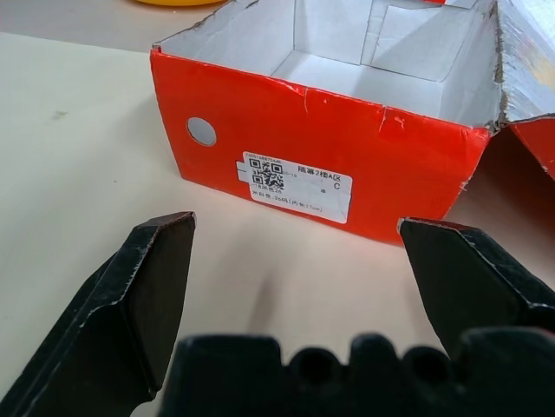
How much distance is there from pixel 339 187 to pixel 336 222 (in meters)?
0.024

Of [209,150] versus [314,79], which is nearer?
[209,150]

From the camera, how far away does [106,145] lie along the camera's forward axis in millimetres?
209

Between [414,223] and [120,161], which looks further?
[120,161]

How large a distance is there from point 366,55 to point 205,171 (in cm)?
18.8

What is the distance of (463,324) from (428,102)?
22.5 centimetres

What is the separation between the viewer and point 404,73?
283mm

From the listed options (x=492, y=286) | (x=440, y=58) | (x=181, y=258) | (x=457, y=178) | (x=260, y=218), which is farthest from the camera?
(x=440, y=58)

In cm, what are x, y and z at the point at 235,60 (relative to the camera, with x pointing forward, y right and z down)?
(21.1, -2.3, -9.1)

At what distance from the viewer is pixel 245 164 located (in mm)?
165

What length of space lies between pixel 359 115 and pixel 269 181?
0.058m

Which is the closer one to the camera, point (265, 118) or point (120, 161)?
point (265, 118)

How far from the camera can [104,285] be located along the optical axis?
0.199 feet

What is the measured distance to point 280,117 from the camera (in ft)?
0.452

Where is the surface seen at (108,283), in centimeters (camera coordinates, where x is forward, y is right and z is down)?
(6.1, -2.9, 1.4)

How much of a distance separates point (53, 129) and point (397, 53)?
0.855ft

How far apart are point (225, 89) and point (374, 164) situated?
2.64 inches

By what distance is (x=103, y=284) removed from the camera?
6.1 centimetres

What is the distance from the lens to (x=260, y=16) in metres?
0.230

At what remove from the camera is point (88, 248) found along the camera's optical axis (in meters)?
0.160

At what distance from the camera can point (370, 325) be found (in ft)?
0.451

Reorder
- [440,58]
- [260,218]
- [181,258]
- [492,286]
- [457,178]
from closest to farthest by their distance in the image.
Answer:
1. [492,286]
2. [181,258]
3. [457,178]
4. [260,218]
5. [440,58]

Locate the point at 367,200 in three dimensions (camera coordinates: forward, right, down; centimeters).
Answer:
(15.2, 4.2, -0.3)
